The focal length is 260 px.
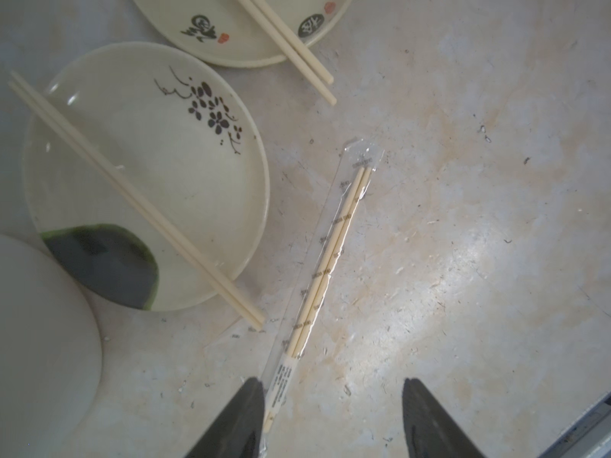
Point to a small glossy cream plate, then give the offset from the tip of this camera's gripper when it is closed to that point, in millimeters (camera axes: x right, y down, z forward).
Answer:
(130,131), offset (-116, -112, 79)

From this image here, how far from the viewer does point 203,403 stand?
189 millimetres

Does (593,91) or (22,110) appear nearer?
(593,91)

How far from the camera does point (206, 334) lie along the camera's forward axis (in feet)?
0.61

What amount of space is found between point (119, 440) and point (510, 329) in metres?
0.30

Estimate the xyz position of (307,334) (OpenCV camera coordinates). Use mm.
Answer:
(2, 71, 180)

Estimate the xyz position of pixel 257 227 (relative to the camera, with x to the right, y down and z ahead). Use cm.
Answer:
(-3.0, 0.0, 16.6)

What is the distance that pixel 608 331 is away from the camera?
0.547ft

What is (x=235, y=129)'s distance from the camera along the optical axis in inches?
6.54

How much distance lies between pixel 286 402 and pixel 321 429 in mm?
34

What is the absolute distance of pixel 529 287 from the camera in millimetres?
169

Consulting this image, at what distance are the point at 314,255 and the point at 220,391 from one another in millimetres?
117

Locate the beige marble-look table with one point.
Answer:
(487, 237)

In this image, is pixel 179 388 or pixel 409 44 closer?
pixel 409 44

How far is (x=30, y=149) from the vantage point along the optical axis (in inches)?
6.89

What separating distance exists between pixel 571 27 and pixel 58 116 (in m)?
0.32

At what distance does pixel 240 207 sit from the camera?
171 mm

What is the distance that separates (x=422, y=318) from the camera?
17.5 centimetres
